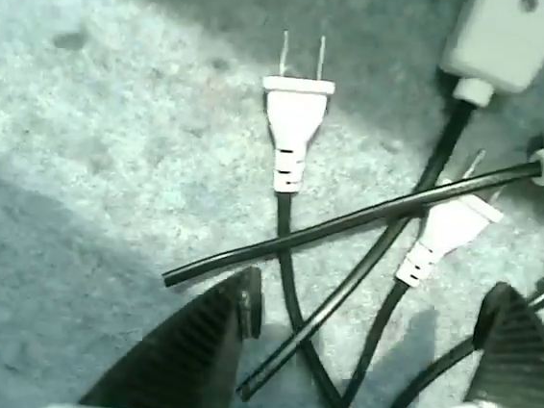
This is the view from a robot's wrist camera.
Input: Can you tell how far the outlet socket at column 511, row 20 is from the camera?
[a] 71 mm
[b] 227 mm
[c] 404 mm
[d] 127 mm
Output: [d] 127 mm
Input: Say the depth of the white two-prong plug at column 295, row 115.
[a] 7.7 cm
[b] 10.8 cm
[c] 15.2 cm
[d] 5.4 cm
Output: [c] 15.2 cm
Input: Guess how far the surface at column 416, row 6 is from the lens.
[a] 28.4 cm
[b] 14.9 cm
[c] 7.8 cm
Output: [b] 14.9 cm
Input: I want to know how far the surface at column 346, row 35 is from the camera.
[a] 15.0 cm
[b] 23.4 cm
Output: [a] 15.0 cm
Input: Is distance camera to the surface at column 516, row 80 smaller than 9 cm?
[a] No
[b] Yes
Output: [a] No
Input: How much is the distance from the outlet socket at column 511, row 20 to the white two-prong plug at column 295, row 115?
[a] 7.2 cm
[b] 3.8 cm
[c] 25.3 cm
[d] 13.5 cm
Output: [a] 7.2 cm
